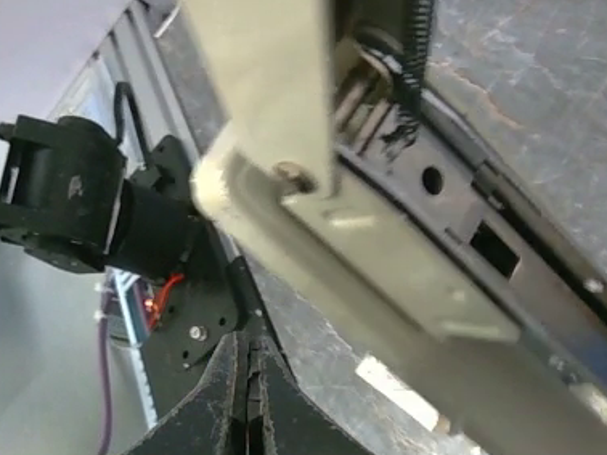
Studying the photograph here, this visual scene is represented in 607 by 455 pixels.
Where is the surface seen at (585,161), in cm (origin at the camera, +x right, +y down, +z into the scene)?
(13.1, -3.0, 30.6)

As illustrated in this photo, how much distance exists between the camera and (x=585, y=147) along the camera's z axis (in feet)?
1.010

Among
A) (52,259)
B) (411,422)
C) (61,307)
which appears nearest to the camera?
(411,422)

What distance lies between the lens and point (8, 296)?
0.654 metres

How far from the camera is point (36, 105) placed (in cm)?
70.5

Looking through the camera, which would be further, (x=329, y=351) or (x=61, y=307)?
(x=61, y=307)

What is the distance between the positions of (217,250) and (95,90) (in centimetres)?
31.1

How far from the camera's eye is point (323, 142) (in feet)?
0.219

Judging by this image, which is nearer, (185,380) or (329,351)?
(329,351)

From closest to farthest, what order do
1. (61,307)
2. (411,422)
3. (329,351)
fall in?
(411,422) < (329,351) < (61,307)

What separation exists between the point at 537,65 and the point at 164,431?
0.307m

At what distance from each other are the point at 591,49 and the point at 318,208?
0.957ft

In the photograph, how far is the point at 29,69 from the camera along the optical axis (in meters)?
0.671

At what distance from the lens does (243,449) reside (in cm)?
8.5

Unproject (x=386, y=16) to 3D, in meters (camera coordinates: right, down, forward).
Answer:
(0.009, -0.024, 0.074)

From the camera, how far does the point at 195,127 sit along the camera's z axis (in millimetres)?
520

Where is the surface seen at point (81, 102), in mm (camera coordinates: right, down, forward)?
(-240, -135, 673)

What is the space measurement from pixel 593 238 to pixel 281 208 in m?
0.252

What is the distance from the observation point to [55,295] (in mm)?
588

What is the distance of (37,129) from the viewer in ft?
1.198

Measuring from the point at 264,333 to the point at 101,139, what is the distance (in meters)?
0.158

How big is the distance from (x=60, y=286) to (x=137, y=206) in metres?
0.225

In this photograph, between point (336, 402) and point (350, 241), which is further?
point (336, 402)
